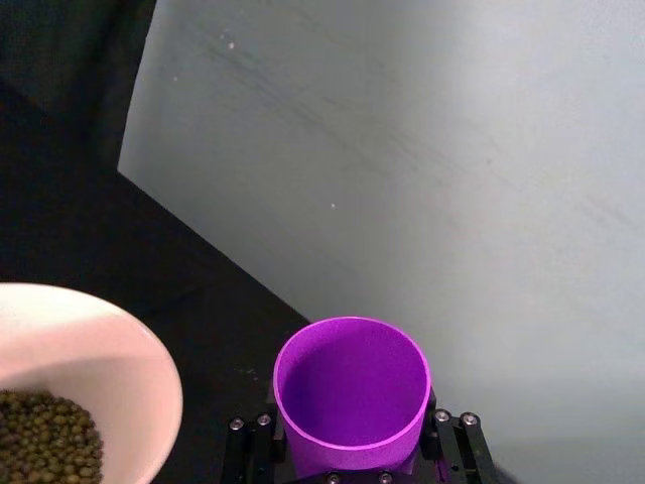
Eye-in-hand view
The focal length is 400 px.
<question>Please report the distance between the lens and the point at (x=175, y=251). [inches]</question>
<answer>17 in.</answer>
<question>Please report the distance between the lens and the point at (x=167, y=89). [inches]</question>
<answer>31 in.</answer>
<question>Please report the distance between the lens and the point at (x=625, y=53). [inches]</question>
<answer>21 in.</answer>
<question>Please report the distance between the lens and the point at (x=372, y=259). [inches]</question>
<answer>29 in.</answer>
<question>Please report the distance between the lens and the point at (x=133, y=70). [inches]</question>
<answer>28 in.</answer>
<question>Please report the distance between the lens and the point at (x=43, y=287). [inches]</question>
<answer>8 in.</answer>
